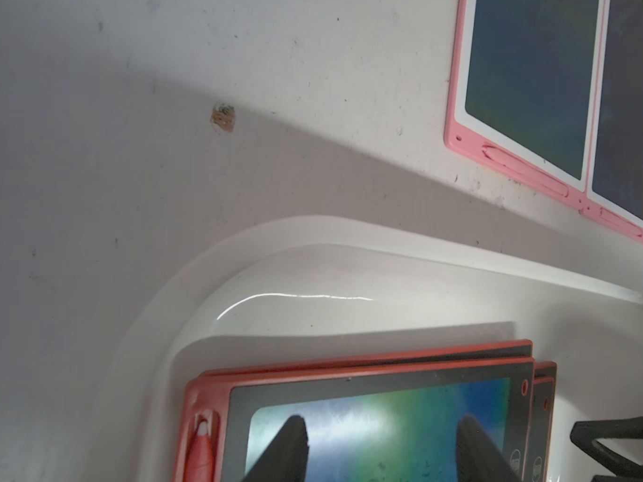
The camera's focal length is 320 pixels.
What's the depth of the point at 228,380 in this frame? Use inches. 5.2 in.
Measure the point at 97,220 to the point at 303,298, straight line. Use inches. ~3.5 in
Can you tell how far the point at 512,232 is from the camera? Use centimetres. Approximately 24.2 cm.
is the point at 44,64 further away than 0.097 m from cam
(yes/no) Yes
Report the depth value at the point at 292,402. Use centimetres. Looks like 14.3 cm.
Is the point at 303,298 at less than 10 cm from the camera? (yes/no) No
